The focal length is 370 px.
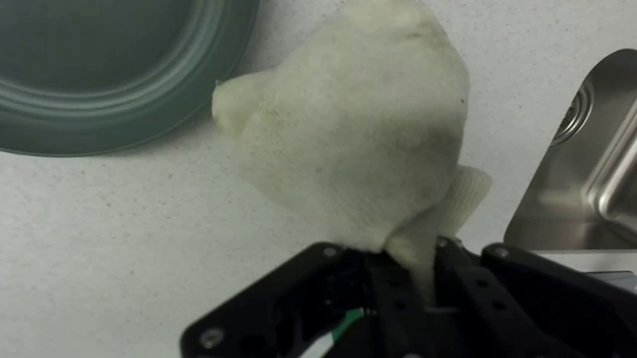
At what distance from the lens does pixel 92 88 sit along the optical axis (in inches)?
9.82

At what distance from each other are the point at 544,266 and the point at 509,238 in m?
0.382

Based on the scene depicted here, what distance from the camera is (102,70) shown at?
24.7 centimetres

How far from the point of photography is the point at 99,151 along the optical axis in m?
0.244

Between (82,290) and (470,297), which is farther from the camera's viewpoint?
(82,290)

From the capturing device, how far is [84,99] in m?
0.250

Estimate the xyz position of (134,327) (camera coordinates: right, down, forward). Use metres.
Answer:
(-0.185, 0.148, 0.365)

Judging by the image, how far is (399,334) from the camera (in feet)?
0.252

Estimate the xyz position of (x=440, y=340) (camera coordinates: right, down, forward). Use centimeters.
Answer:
(2.8, 3.7, 8.5)

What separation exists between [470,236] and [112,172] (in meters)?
0.377

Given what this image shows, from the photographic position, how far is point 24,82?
240 millimetres

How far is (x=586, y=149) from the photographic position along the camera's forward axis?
418 millimetres

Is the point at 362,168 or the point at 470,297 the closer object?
the point at 470,297

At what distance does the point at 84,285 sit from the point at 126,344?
8.7 centimetres

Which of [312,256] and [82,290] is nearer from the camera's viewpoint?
[312,256]

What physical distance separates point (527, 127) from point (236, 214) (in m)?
0.306

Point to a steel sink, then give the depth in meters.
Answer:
(562, 199), 0.447 meters

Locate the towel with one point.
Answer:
[359,129]

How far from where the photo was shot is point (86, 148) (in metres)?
0.243
